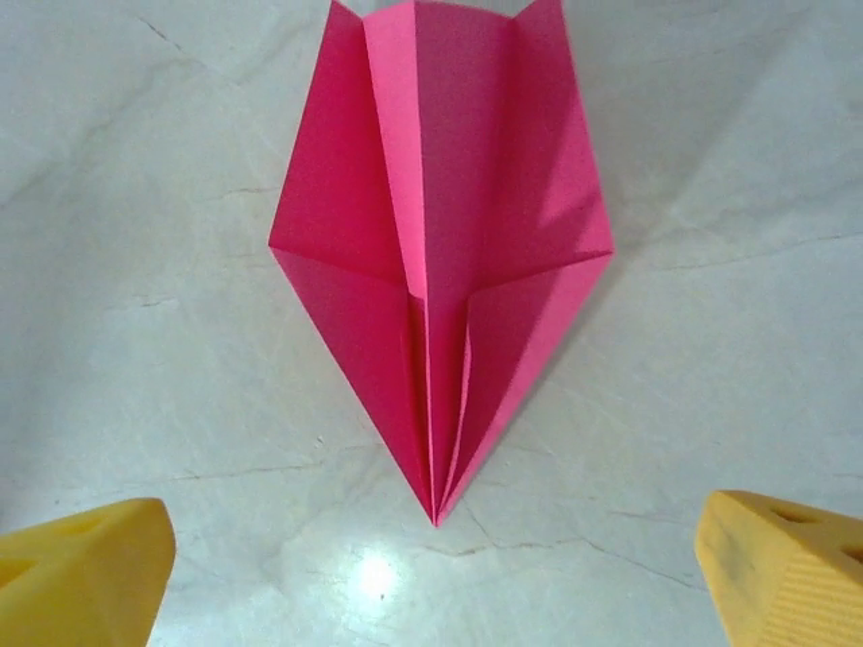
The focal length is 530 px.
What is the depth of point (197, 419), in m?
0.236
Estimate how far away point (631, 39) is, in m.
0.192
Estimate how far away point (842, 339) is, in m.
0.190
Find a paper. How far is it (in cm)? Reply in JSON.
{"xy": [441, 245], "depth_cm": 17.9}
